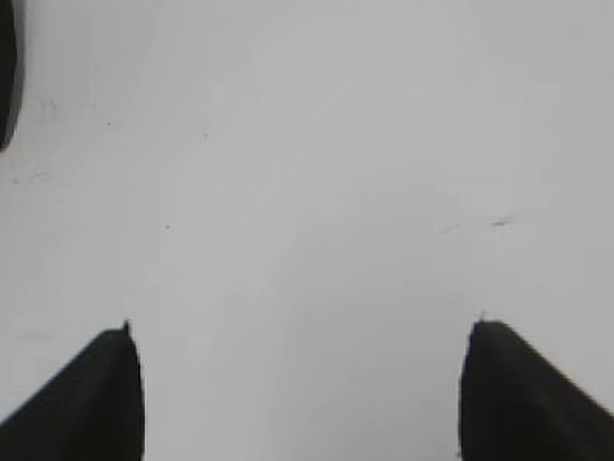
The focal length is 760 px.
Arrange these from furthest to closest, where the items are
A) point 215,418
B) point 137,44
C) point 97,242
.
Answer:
1. point 137,44
2. point 97,242
3. point 215,418

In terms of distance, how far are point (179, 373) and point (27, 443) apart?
0.29 metres

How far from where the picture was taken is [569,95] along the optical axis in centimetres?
46.5

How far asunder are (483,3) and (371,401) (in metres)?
0.29

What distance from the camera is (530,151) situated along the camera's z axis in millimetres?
441

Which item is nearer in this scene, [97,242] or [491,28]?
[97,242]

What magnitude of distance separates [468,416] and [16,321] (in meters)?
0.32

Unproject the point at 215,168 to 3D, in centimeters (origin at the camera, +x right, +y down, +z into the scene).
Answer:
(-5.2, -3.5, 43.8)

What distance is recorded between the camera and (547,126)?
0.45 metres

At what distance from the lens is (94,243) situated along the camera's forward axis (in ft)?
1.35

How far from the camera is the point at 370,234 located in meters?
0.41

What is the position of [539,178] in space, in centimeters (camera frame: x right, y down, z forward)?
(13.1, -2.9, 43.0)

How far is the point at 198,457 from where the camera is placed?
0.34 m

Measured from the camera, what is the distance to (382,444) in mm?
346

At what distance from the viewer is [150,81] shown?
0.48 meters

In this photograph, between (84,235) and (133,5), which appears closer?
(84,235)

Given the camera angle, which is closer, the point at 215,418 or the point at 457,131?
the point at 215,418

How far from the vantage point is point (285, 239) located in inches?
16.15

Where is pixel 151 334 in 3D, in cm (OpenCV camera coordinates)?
(-7.7, 5.1, 37.9)

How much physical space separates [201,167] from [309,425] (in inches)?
6.51

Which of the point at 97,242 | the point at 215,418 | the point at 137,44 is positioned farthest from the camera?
the point at 137,44

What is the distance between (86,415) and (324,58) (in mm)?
419

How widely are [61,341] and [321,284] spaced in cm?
13.2
